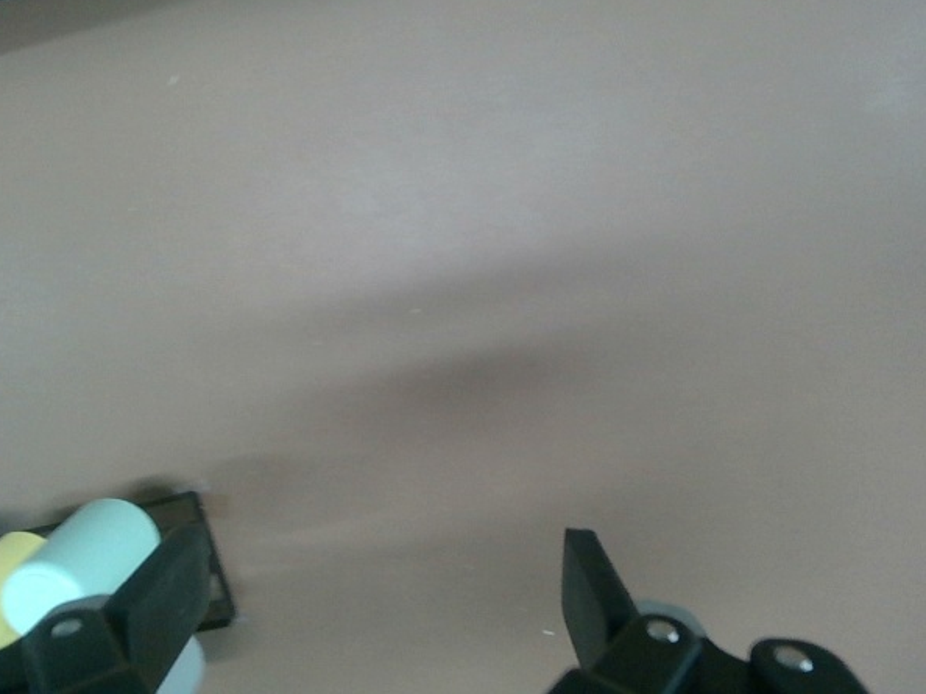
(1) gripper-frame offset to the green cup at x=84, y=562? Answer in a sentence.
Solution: Move 8.8 inches to the left, 5.2 inches down and 9.1 inches forward.
